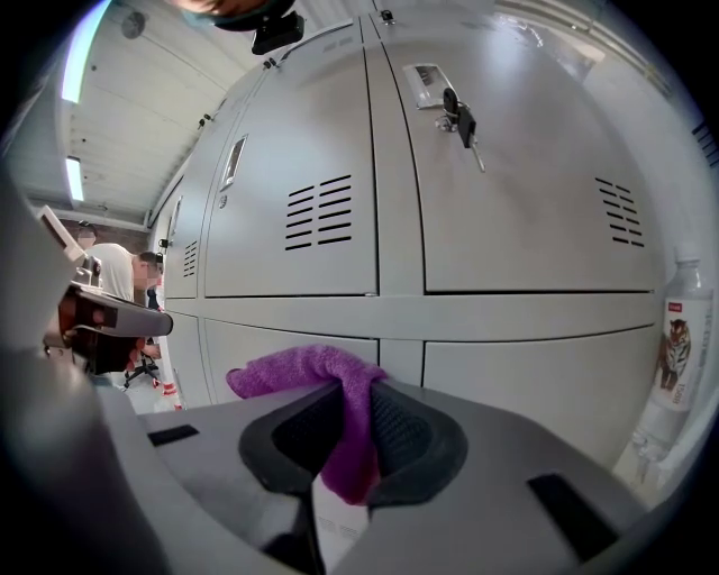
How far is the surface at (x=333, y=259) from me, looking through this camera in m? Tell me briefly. Somewhere near 0.126 m.
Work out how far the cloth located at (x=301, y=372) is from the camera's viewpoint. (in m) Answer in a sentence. The camera is 0.107 m from the cloth located at (x=301, y=372).
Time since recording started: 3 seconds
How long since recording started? 3 seconds
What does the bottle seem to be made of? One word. Plastic
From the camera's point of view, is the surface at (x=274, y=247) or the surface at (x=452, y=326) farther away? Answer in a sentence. It would be the surface at (x=274, y=247).
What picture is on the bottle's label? The label shows a striped tiger.
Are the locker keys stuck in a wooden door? No, the locker door is grey metal.
